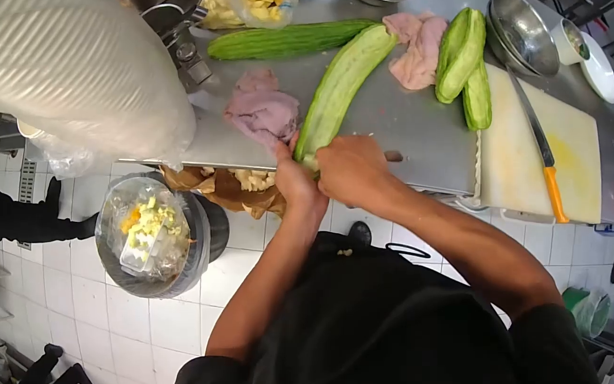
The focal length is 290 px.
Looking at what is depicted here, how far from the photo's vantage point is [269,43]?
490 millimetres

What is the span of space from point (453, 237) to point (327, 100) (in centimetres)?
30.7

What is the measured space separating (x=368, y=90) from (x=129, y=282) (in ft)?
2.872

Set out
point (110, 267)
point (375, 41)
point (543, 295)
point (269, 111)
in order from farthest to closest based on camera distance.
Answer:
point (110, 267) > point (375, 41) > point (269, 111) > point (543, 295)

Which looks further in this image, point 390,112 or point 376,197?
point 390,112

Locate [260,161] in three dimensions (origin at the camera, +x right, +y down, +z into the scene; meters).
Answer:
(-0.079, -0.052, 0.488)

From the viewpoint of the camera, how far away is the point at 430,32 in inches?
19.19

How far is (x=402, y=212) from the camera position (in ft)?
1.022

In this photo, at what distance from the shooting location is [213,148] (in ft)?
1.587

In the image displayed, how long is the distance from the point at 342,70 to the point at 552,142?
19.78 inches

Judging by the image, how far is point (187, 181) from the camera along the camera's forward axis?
26.11 inches

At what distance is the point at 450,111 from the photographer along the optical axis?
0.505m

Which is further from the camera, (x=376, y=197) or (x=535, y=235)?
(x=535, y=235)

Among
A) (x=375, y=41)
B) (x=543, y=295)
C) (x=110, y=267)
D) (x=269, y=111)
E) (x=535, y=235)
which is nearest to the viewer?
(x=543, y=295)

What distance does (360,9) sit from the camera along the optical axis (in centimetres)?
55.2

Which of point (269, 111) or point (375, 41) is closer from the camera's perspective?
point (269, 111)

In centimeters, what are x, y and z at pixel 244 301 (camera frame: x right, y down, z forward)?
(-8.3, 14.3, 35.7)

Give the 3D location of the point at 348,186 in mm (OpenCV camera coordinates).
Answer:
(48, -7, 339)

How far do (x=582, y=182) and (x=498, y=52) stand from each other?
1.246 feet

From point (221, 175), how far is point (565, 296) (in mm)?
2372

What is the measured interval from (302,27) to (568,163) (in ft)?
2.190

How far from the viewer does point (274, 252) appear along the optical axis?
0.380 meters

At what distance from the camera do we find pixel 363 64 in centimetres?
49.7
